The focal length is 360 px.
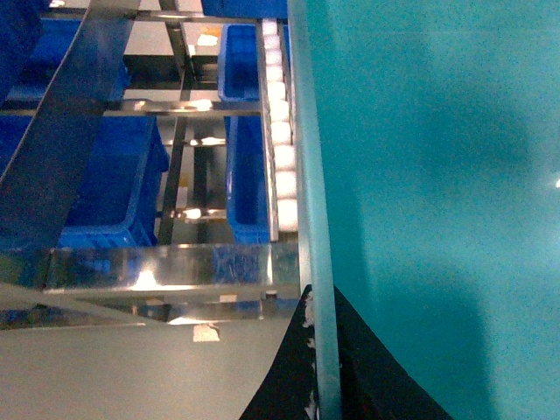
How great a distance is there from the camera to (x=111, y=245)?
1.998 feet

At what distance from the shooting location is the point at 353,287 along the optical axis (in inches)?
6.16

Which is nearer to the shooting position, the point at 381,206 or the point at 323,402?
the point at 323,402

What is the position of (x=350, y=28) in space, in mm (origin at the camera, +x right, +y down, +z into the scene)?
(32, -97, 178)

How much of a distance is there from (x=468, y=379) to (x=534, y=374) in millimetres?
29

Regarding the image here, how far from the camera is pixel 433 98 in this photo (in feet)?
0.60

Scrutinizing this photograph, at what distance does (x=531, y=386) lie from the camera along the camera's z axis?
0.500 ft

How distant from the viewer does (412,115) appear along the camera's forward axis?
182 mm

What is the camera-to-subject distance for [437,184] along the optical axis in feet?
0.59

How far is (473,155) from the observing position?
0.18 meters

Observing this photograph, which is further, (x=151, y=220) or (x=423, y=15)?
(x=151, y=220)

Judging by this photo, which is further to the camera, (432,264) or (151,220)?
(151,220)

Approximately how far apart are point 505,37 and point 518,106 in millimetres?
38

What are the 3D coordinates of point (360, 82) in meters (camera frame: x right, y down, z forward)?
(0.038, -0.069, 0.178)

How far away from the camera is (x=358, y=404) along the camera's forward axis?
67 mm

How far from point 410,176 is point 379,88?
0.05 meters

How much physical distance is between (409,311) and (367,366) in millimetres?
98

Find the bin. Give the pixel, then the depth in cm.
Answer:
[437,174], 18.0 cm
